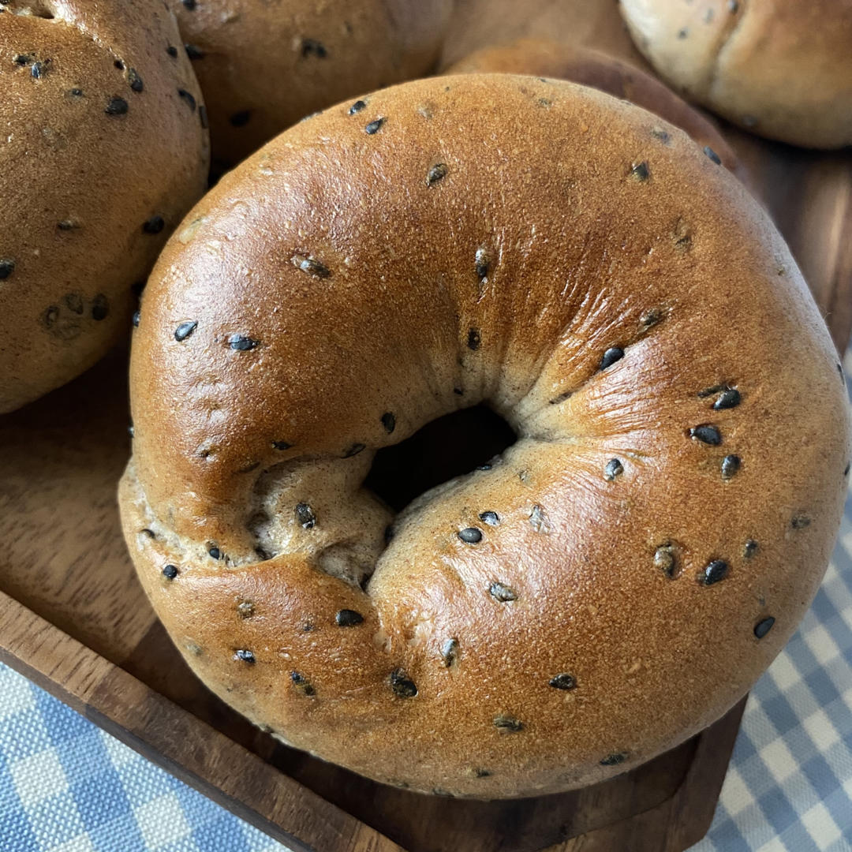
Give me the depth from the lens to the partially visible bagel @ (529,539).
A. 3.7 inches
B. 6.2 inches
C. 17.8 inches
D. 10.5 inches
B. 6.2 inches
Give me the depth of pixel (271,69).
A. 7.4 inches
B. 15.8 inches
A. 7.4 inches
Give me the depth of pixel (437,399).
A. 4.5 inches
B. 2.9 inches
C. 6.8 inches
C. 6.8 inches
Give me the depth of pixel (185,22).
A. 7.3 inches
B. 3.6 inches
A. 7.3 inches
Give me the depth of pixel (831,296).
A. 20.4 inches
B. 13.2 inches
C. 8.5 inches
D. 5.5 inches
C. 8.5 inches
